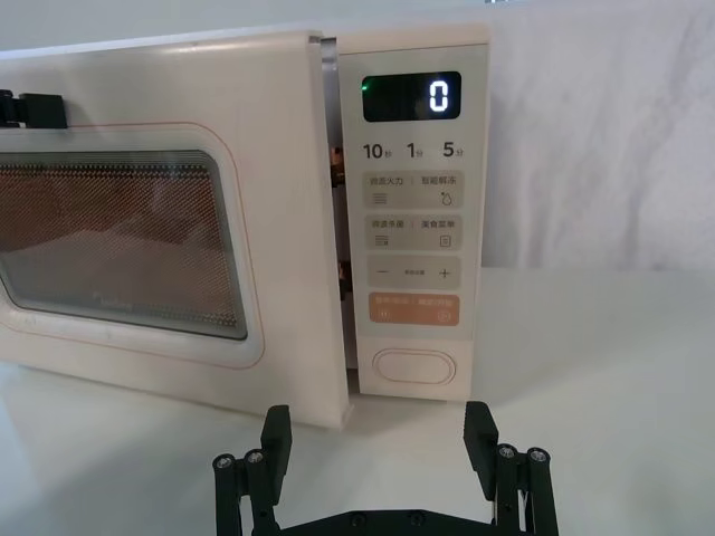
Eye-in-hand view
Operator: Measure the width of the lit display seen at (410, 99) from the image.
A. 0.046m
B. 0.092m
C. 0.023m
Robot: C.
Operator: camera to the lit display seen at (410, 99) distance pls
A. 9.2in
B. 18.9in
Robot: A.
